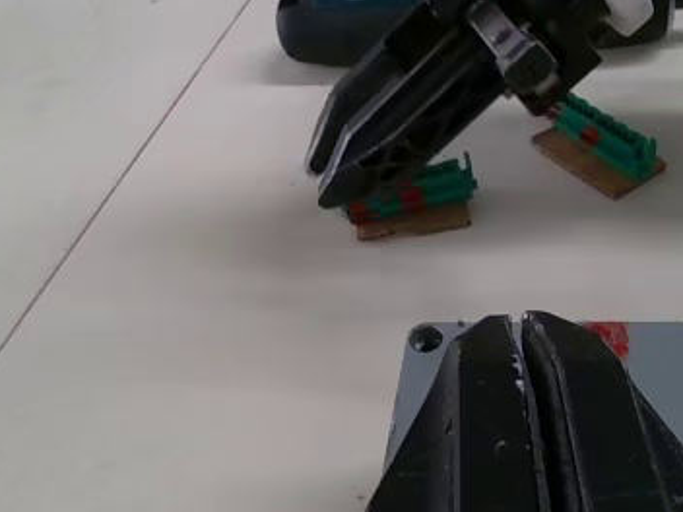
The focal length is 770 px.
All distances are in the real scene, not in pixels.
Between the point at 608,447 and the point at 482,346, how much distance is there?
20mm

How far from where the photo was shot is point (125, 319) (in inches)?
10.49

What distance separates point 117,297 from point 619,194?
180 mm

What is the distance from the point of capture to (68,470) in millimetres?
228

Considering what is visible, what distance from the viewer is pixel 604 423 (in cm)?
6.6

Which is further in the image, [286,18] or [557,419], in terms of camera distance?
[286,18]

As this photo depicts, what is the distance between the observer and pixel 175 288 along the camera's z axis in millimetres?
271

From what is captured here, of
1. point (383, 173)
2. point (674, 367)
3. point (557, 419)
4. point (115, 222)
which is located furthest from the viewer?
point (115, 222)

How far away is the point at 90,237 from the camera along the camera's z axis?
30.0 cm

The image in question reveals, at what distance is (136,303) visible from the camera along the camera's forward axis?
270 millimetres

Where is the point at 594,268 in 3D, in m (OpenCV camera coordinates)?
(0.083, 0.004, 0.237)

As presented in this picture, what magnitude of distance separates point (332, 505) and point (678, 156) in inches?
6.96

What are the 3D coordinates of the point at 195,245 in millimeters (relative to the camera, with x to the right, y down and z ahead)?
(-52, -4, 284)

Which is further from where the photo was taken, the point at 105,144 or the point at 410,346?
the point at 105,144

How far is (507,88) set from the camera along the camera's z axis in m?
0.223

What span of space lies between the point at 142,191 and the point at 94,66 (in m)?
0.107

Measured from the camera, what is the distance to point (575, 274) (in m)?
0.237
